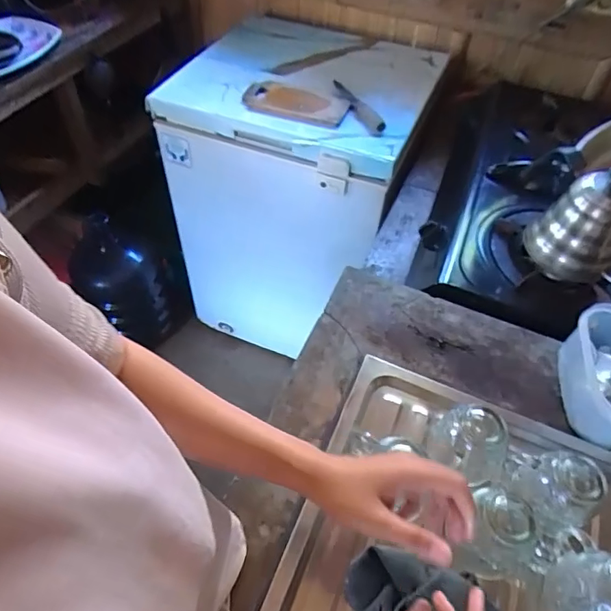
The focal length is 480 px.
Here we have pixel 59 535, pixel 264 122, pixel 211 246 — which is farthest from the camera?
pixel 211 246

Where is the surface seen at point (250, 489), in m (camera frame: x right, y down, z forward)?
(-0.060, 0.201, 0.521)

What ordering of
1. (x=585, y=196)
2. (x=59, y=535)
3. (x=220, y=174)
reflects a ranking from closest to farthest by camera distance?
(x=59, y=535) → (x=585, y=196) → (x=220, y=174)

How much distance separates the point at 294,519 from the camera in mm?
504

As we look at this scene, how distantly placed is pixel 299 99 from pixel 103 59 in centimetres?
64.1

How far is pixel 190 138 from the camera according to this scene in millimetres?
1151

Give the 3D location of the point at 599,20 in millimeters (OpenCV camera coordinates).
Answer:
(648, -630, 1085)

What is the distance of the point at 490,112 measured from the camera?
1119mm

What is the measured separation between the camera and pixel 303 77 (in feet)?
4.430

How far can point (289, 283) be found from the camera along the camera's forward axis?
4.459 ft

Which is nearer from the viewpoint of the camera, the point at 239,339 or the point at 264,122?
the point at 264,122

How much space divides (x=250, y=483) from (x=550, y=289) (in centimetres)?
57.3

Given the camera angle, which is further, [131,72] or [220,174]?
[131,72]

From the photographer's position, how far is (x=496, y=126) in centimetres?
113.0

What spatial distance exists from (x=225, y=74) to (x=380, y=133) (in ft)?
1.410

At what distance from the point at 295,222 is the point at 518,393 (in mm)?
702

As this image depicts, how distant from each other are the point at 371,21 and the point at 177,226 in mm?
790

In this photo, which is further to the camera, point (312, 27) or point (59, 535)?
point (312, 27)

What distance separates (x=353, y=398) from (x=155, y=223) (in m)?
1.184

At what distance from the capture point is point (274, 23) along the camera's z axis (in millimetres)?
1432

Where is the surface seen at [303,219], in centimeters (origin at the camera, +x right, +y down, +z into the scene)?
(-0.6, -20.5, 115.2)

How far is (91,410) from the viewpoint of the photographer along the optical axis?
0.246m

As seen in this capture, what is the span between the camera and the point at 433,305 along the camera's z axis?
71.1 centimetres
